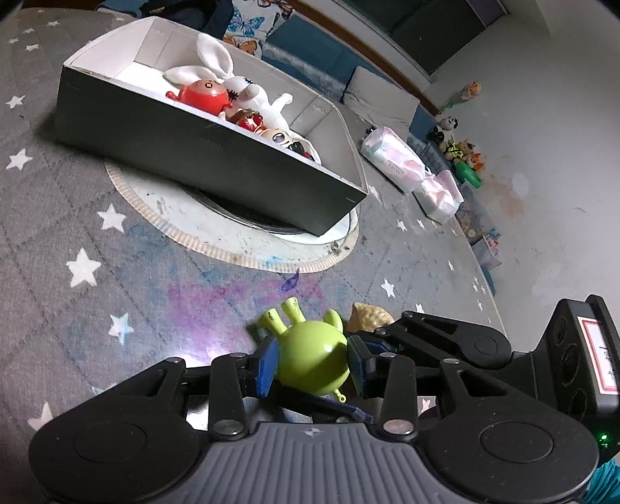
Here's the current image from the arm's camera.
Locate a tan toy and estimate the distance from the camera (m). If it isn't there, say 'N/A'.
Answer:
column 370, row 317, 0.23 metres
Could you figure out which of pixel column 533, row 266 and pixel column 500, row 107 is farther away?
Answer:
Pixel column 500, row 107.
How far does pixel column 444, row 42 sit from pixel column 508, row 115?
Answer:
1.13 metres.
Which would the camera see as farther away: the white rabbit plush or pixel column 411, row 97? If it isn't there, say 'N/A'.
Answer:
Pixel column 411, row 97.
Checking: how far is the round white mat located at column 174, row 216 from my camera right now? If it isn't there, say 'N/A'.
Answer:
0.20 metres.
Give a pixel on a red toy, and its distance along the optical axis in m. If it isn't there, say 'N/A'.
Answer:
column 203, row 92, 0.23 metres
